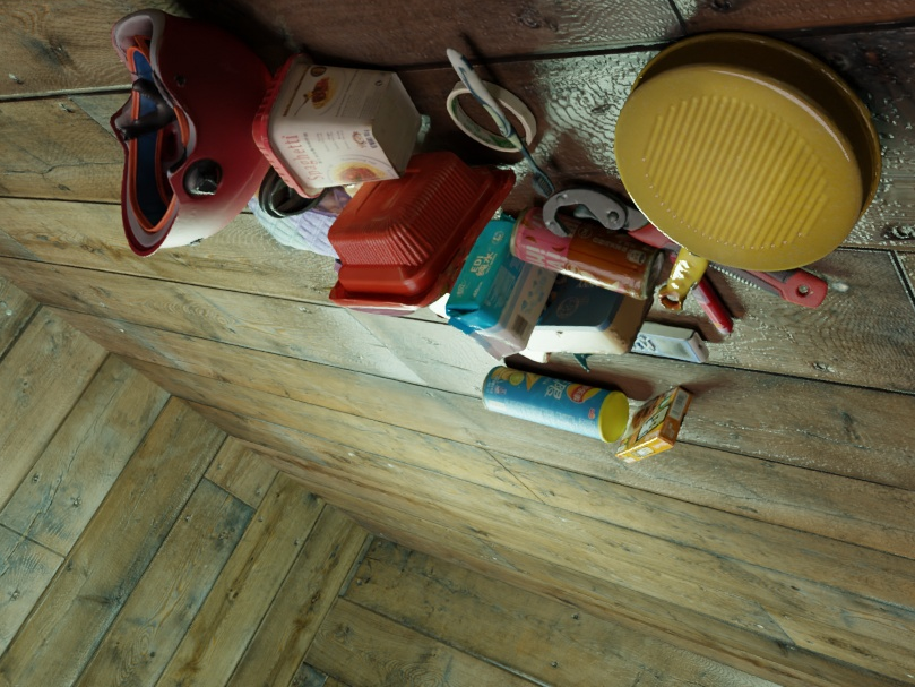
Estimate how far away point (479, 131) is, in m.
0.939
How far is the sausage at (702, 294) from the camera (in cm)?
104.3
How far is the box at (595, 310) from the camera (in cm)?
112.9
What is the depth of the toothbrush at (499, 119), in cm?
91.9
